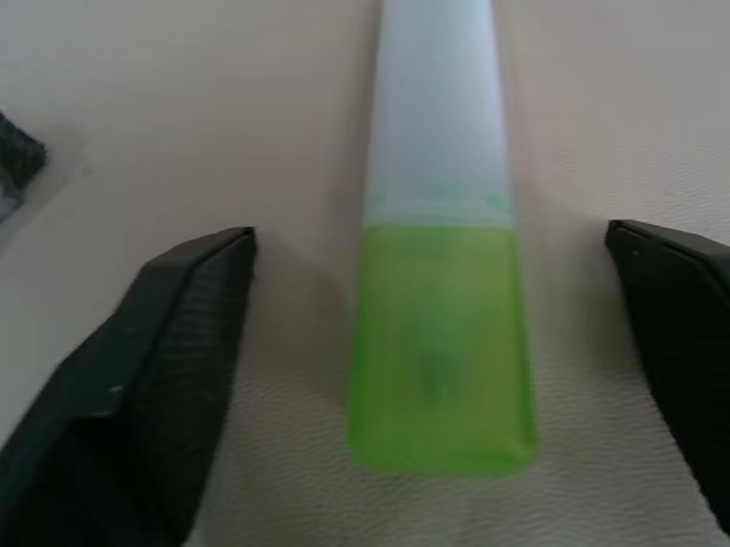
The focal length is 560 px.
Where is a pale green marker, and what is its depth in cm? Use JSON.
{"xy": [441, 400], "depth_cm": 7.2}
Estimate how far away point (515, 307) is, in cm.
8.0
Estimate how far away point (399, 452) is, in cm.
7.0
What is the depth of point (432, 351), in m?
0.075
